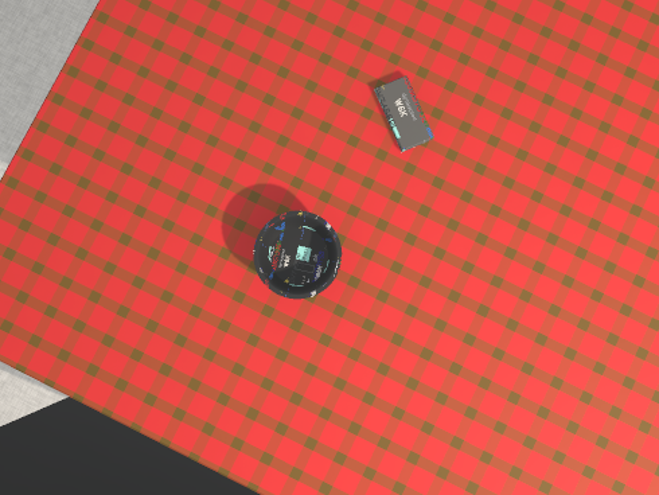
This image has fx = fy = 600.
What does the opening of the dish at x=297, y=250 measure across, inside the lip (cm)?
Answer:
About 6.4 cm.
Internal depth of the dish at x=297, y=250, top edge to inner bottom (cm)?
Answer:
About 2.2 cm.
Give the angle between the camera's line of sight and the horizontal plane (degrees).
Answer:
About 87°.
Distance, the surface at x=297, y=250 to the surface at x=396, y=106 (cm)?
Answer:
About 14.7 cm.
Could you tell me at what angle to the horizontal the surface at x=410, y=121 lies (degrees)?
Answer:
About 0°.
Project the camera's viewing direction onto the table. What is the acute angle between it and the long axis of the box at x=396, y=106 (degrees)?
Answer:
About 24°.
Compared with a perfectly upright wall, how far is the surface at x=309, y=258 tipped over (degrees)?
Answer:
About 90°.
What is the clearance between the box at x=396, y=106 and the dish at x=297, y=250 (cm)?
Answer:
About 9.1 cm.
